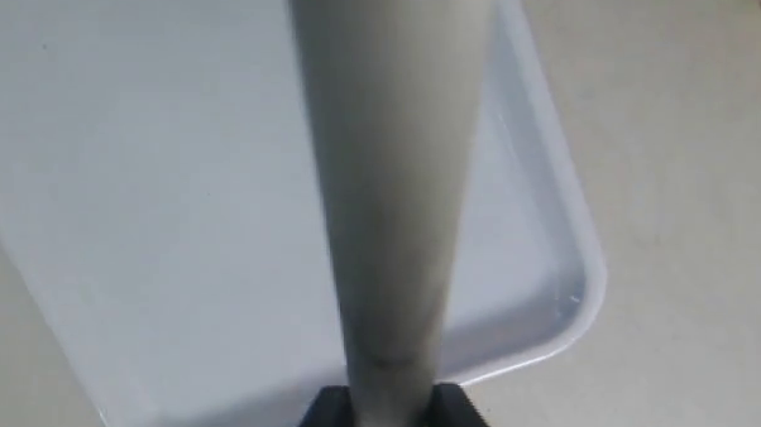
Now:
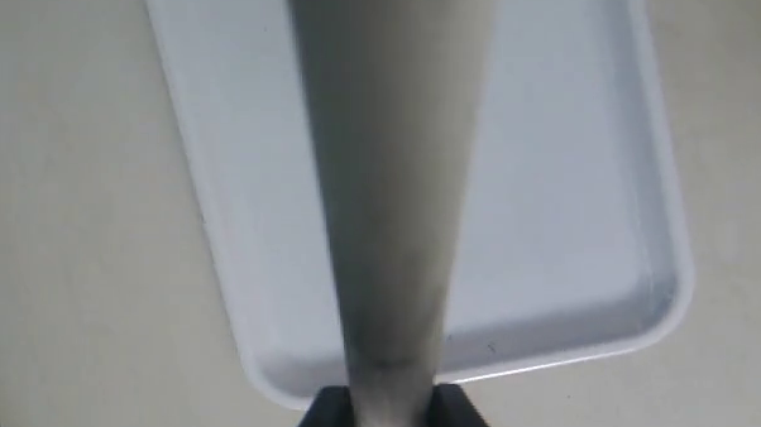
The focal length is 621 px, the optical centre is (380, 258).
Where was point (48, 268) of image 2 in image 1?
out of view
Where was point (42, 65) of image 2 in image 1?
out of view
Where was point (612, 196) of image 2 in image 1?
[499, 188]
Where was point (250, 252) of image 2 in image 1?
[94, 315]
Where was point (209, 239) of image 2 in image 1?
[42, 308]
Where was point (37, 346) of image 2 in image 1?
out of view
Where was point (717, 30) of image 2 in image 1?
out of view
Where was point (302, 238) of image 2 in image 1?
[151, 290]
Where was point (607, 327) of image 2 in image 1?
[516, 337]
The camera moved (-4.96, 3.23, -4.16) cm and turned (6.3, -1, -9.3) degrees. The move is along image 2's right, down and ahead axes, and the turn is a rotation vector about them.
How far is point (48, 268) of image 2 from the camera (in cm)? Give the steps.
Same point in image 1: out of view, so can't triangulate
Depth ≈ 28.4 cm
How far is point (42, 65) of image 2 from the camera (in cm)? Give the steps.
Same point in image 1: out of view, so can't triangulate
Depth ≈ 27.2 cm
